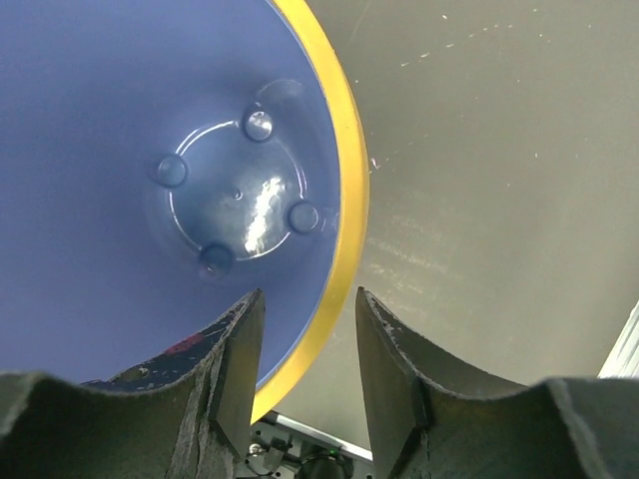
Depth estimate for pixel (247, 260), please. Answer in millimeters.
Around 445 mm.
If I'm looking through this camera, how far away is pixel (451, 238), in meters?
About 0.43 m.
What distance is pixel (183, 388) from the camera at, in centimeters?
The depth is 6 cm.
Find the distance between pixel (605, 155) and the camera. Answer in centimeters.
Estimated at 41 cm.
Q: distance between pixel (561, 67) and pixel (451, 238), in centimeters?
approx 21 cm
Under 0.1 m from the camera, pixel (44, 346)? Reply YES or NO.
NO
